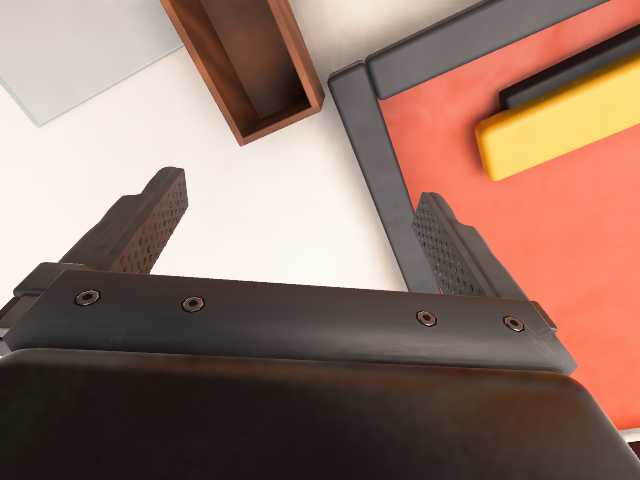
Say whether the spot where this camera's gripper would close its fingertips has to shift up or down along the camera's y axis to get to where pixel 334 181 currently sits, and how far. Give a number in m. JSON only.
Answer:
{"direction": "up", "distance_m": 0.035}

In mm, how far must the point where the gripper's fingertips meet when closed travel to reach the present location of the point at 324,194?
162

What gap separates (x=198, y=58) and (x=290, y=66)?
7.3cm

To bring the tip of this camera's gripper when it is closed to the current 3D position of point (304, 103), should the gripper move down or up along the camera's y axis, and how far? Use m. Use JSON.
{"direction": "up", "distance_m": 0.076}

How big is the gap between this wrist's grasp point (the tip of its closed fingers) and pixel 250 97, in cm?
14.2

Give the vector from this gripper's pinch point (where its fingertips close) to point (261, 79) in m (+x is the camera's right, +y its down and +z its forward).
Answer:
(-0.037, -0.101, 0.091)

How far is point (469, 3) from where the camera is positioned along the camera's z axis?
0.780 feet

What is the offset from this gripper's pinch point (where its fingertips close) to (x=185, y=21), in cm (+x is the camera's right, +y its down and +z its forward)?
(-7.2, -10.8, 3.4)

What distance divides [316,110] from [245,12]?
0.305 feet

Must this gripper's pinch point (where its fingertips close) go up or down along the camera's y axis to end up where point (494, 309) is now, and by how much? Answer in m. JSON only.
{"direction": "down", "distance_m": 0.037}

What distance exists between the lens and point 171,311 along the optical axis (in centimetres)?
6.8

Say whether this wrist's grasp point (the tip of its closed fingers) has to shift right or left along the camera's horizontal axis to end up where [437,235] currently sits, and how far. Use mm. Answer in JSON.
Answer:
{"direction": "right", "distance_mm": 56}

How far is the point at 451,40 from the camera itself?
0.674 feet

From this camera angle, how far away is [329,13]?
0.806 ft

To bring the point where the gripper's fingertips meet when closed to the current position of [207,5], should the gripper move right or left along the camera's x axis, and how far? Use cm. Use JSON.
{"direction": "left", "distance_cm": 7.0}

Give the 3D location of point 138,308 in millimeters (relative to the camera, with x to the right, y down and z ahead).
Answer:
(-36, 14, 67)

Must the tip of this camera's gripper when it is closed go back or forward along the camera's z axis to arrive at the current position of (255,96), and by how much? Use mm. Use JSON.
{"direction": "forward", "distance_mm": 97}

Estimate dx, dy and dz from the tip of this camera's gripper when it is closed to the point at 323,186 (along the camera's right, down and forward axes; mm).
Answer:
(10, -31, 155)

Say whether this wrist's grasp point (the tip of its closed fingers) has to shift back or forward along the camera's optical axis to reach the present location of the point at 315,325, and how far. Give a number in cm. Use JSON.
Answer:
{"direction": "back", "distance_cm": 9.3}

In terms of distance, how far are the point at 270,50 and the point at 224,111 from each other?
6.7 cm
